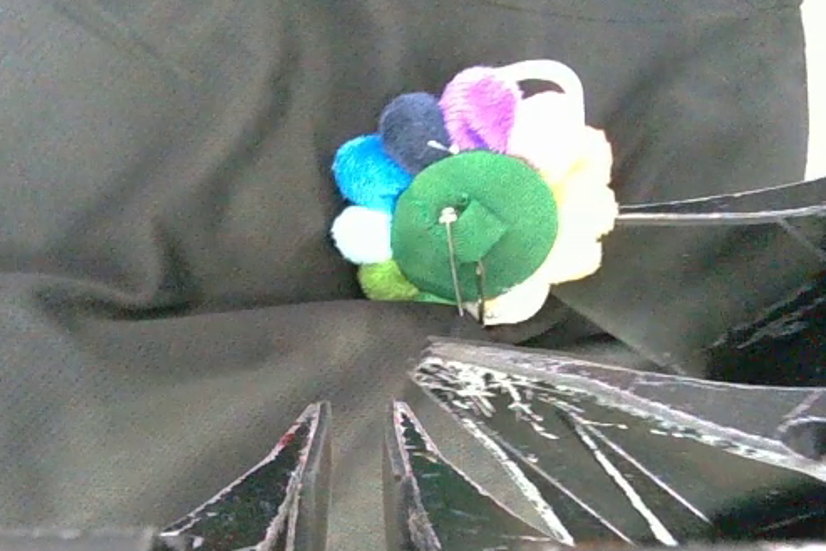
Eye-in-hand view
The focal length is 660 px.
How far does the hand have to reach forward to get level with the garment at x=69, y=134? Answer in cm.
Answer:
That'd be 4.5 centimetres.
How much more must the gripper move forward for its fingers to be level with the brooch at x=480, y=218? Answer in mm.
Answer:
Looks like 40 millimetres.
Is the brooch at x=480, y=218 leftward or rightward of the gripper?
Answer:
From what I can see, right.
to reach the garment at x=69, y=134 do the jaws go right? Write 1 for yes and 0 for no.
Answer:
0
